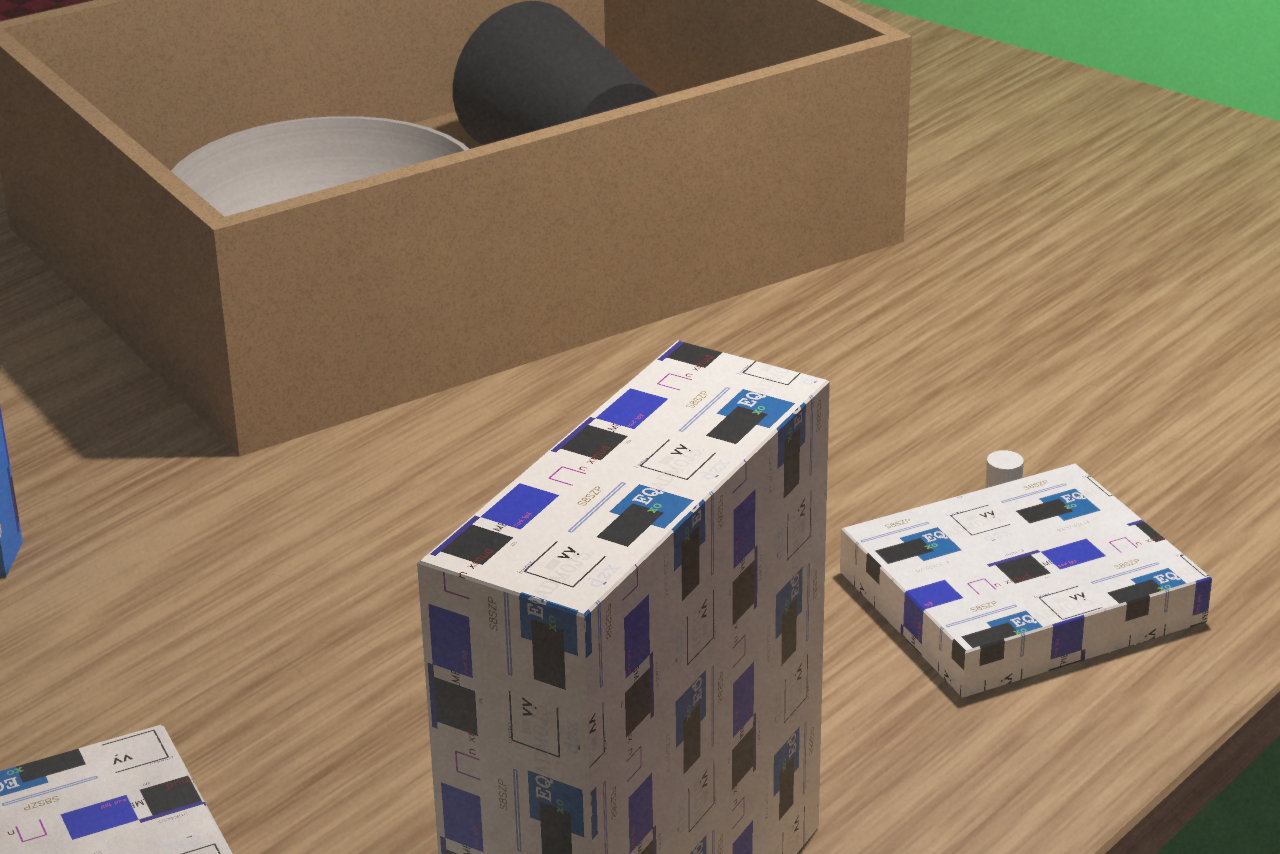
Q: Which object lies further away from the lens, the spot at (1094, 330) or the spot at (1246, 698)? Format: JSON
A: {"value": "spot at (1094, 330)"}
Q: Say the depth of the spot at (55, 552). Use cm. Format: JSON
A: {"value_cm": 115.0}
Q: Who is nearer to the camera, the box at pixel (1023, 578) or the cup at pixel (536, 74)? Format: JSON
A: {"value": "box"}
Q: What's the spatial distance between the cup at pixel (536, 74) and the spot at (55, 552)? Use cm. Format: JSON
A: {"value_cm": 42.0}
Q: Let me know the depth of the spot at (160, 147). Use cm. Format: JSON
A: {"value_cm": 145.6}
Q: Say the depth of the spot at (657, 245). Use cm. Format: JSON
A: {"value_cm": 130.6}
Q: please estimate depth for the spot at (542, 765)
Use cm. Format: JSON
A: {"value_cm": 79.6}
Q: Compute the depth of the spot at (551, 736) in camera coordinates. Use cm. Format: JSON
A: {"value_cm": 78.8}
